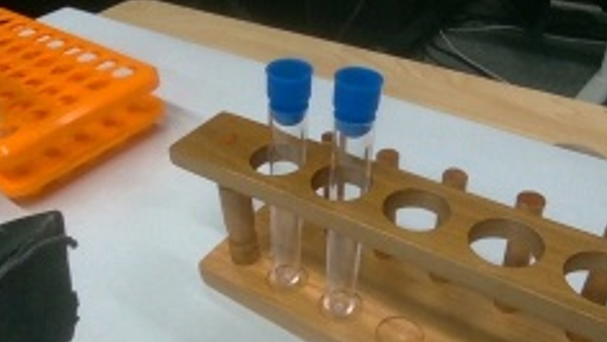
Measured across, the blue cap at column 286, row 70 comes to 14 mm.
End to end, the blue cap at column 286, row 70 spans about 22 mm.
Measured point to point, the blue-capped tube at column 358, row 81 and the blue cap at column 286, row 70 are 26 mm apart.
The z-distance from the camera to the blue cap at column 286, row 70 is 192 mm.
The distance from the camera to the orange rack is 350 mm.
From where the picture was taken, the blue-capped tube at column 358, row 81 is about 181 mm away.
